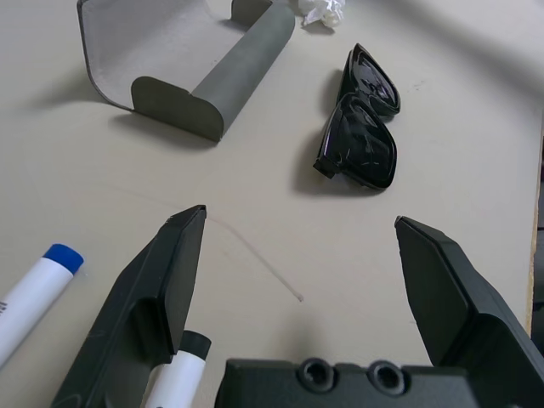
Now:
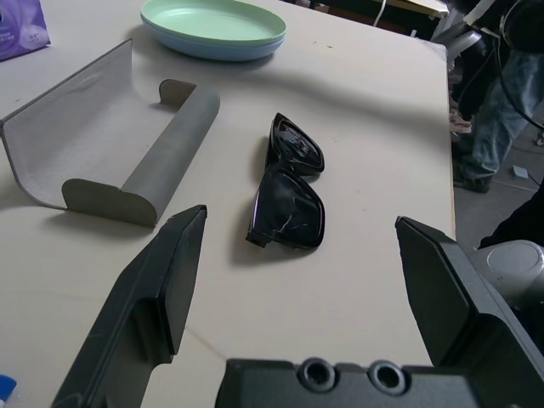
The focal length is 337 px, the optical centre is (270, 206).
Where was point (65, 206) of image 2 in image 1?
[132, 107]
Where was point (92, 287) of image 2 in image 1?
[154, 189]
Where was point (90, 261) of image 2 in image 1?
[154, 164]
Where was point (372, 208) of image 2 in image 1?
[448, 160]
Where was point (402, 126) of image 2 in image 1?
[490, 80]
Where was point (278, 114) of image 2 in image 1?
[358, 44]
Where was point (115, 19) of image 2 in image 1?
out of view
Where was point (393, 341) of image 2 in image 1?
hidden
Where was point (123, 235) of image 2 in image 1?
[187, 145]
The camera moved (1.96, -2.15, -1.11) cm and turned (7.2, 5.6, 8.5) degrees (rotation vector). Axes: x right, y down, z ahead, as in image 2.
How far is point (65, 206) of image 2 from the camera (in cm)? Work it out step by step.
In image 1: (132, 107)
Lens distortion: small
With the camera's turn undone = (132, 107) rotated by (-7.2, -5.6, -8.5) degrees = (85, 172)
Disparity in y = 172 - 206 = -34 px
Pixels from centre = 172 - 206 = -34 px
Depth = (focal length * move down - pixels from centre * move ahead) / disparity = (337 * (-2.15) - (-34) * (-1.11)) / (-34) = (-724.55 - 37.74) / (-34) = -762.29 / (-34) = 22.4 cm
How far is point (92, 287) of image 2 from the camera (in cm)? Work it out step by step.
In image 1: (154, 189)
Lens distortion: small
With the camera's turn undone = (154, 189) rotated by (-7.2, -5.6, -8.5) degrees = (117, 252)
Disparity in y = 252 - 287 = -35 px
Pixels from centre = 252 - 206 = 46 px
Depth = (focal length * move down - pixels from centre * move ahead) / disparity = (337 * (-2.15) - 46 * (-1.11)) / (-35) = (-724.55 - (-51.06)) / (-35) = -673.49 / (-35) = 19.2 cm
